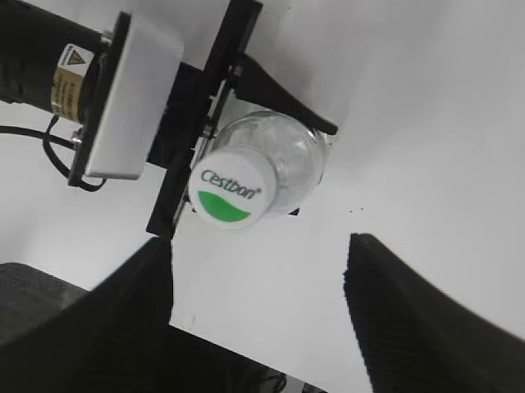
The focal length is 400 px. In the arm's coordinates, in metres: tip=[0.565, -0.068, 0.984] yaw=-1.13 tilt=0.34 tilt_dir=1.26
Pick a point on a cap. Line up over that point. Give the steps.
Cap: pixel (231, 187)
Where the gripper would land: (303, 192)
Error right in the picture ~ -0.019 m
Error up in the picture ~ 0.017 m
Picture right, in the arm's axes = (cos(yaw), sin(yaw)) = (cos(-1.13), sin(-1.13)) = (0.427, -0.904)
Picture up, in the arm's axes = (-sin(yaw), cos(yaw)) = (0.904, 0.427)
Move = error right * picture right + error up * picture up = -0.019 * (0.427, -0.904) + 0.017 * (0.904, 0.427) = (0.007, 0.024) m
Target = tip + move = (0.565, -0.068) + (0.007, 0.024) = (0.572, -0.044) m
Distance to move = sqrt(0.007**2 + 0.024**2) = 0.025 m
Lined up before moving (within 0.02 m)? 0.025 >= 0.02, so no
